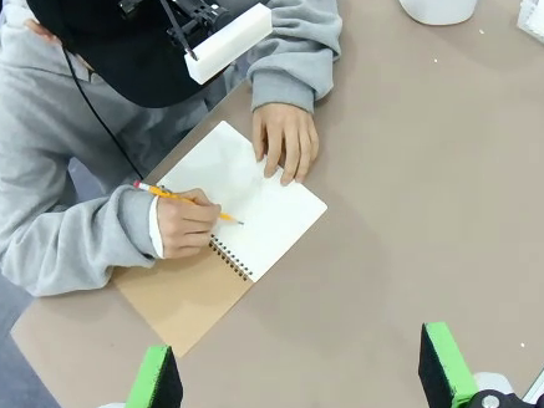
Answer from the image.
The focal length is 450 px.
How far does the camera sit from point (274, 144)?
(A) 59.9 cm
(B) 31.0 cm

A

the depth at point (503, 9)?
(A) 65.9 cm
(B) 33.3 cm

A

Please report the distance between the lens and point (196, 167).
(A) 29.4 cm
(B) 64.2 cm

B

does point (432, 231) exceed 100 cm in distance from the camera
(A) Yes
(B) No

B

